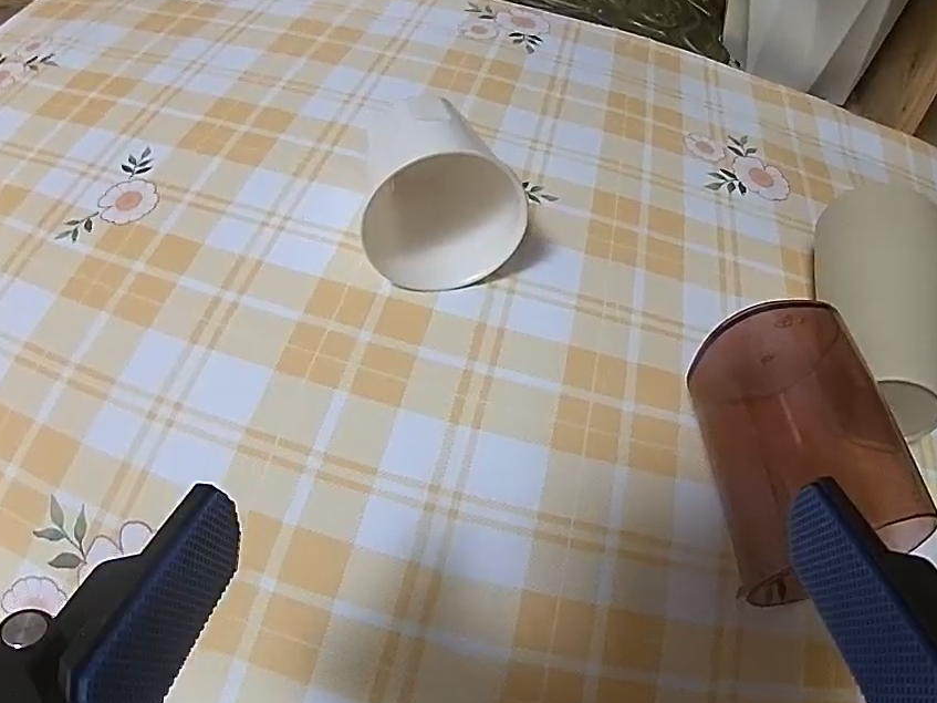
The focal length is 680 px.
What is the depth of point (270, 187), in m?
0.302
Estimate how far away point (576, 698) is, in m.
0.183
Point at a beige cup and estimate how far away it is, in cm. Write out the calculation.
Pixel: (448, 210)
Endpoints: (366, 254), (486, 147)
Span in the image = sqrt((486 - 366)^2 + (254 - 147)^2) = 161 px
Actual span: about 6.2 cm
Distance from the camera = focal length * actual span / span in the image = 680 * 6.2 / 161 = 26.2 cm
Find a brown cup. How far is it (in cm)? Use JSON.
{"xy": [787, 401], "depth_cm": 20.3}
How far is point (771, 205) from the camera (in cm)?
36.8
